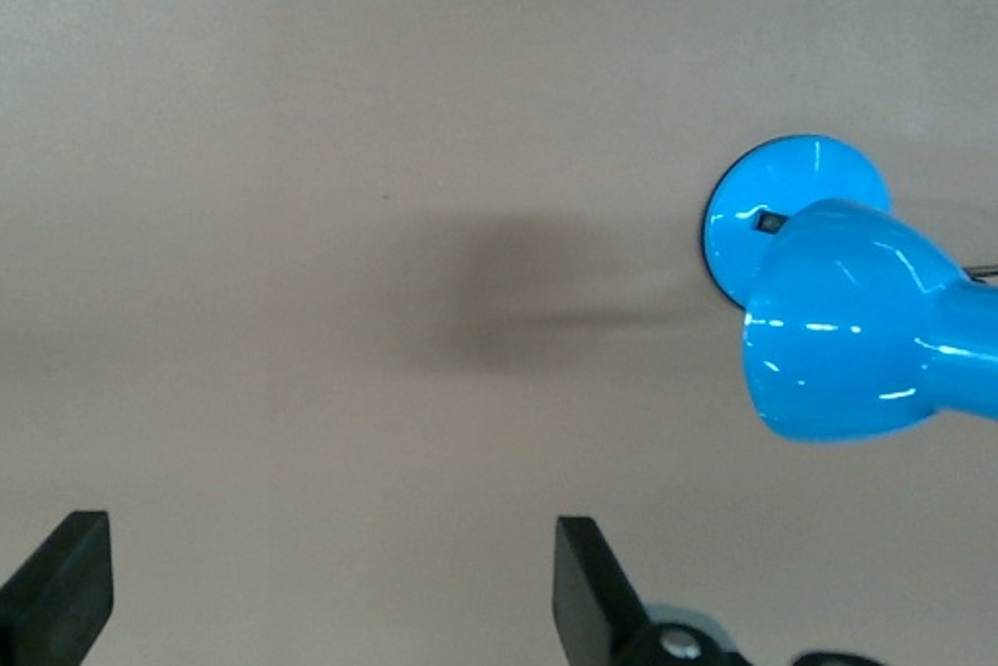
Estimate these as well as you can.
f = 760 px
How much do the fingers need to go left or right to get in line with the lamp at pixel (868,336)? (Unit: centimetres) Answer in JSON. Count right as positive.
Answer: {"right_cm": 21.7}
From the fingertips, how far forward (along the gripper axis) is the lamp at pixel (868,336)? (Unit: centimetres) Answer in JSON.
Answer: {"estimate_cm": 15.7}
